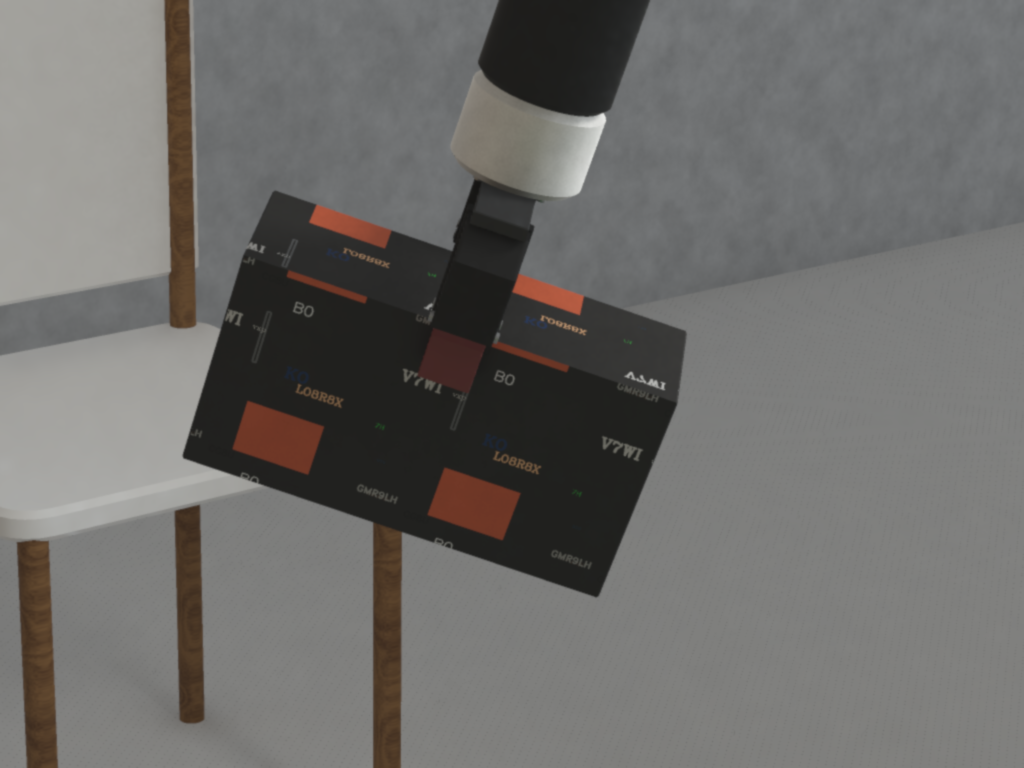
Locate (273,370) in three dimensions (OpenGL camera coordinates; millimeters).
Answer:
(-98, 6, -1124)

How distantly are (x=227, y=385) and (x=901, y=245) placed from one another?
3885 mm

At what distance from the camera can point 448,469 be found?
1.137 metres

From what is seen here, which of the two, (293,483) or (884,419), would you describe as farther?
(884,419)

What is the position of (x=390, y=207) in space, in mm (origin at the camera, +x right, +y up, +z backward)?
(-186, 271, -4198)

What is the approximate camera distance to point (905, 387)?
4183mm

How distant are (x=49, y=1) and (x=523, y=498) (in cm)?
168.6

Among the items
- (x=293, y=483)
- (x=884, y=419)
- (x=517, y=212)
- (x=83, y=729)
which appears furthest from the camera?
(x=884, y=419)

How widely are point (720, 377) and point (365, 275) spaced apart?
3.120 metres

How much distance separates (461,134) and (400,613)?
161.0 cm

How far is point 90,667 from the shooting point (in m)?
3.175

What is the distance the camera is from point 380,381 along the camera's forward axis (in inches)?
44.13

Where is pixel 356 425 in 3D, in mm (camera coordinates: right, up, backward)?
(-64, -17, -1132)

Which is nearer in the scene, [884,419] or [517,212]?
[517,212]

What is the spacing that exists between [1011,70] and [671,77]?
81.8 cm

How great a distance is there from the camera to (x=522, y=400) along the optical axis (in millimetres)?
1117

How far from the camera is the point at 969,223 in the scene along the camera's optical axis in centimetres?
501.5

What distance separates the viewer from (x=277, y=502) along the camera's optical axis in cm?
368.2

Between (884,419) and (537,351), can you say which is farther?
(884,419)

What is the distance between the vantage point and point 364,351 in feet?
3.658

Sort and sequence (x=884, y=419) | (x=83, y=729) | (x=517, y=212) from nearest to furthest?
(x=517, y=212) → (x=83, y=729) → (x=884, y=419)

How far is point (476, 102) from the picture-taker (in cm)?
109.5

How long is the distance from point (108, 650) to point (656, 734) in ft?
2.184
